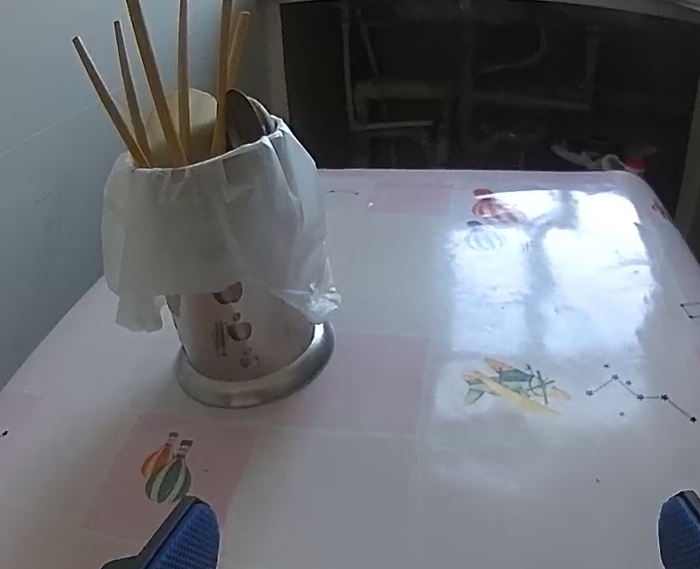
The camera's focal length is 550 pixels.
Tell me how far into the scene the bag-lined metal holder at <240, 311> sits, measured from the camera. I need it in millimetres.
Its depth is about 331 millimetres.

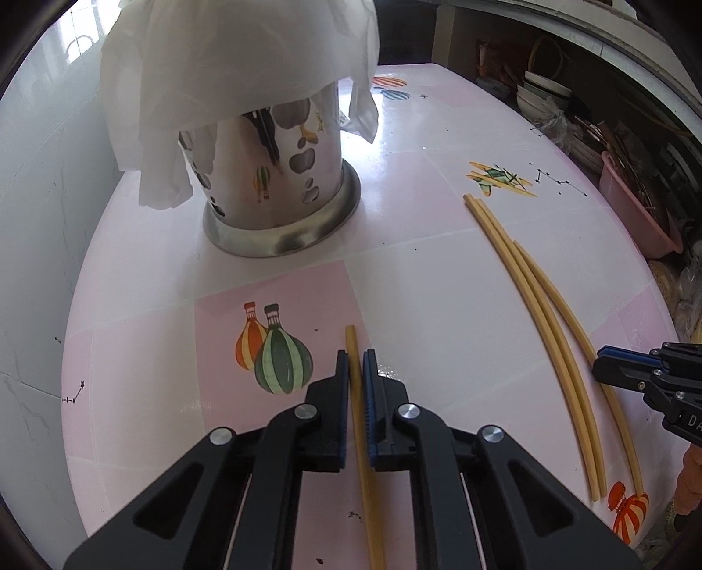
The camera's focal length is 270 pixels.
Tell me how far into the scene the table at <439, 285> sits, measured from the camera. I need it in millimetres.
Its depth is about 150 millimetres.

